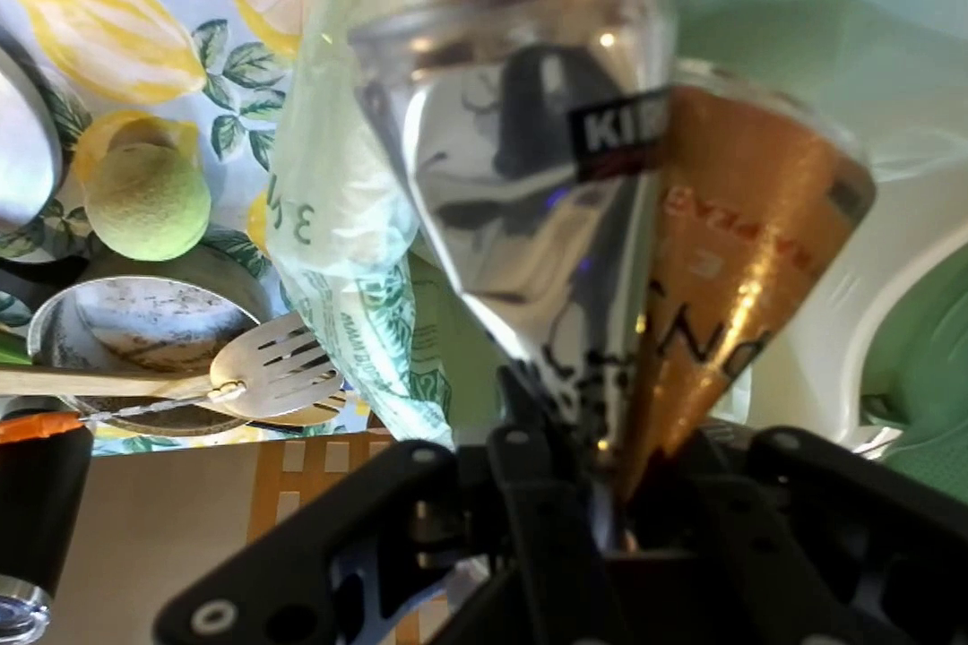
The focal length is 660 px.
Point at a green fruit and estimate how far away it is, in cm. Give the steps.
Location: (148, 193)
Opposite edges: (139, 259), (155, 145)
Apparent span = √((155 − 139)² + (259 − 145)²) = 115 px
Physical span ≈ 6.4 cm
Depth = focal length × physical span / apparent span = 660 × 6.4 / 115 = 36.7 cm
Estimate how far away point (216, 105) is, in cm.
37.9
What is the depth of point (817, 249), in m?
0.117
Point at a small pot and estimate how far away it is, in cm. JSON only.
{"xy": [132, 314], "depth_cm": 48.8}
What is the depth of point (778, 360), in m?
0.266
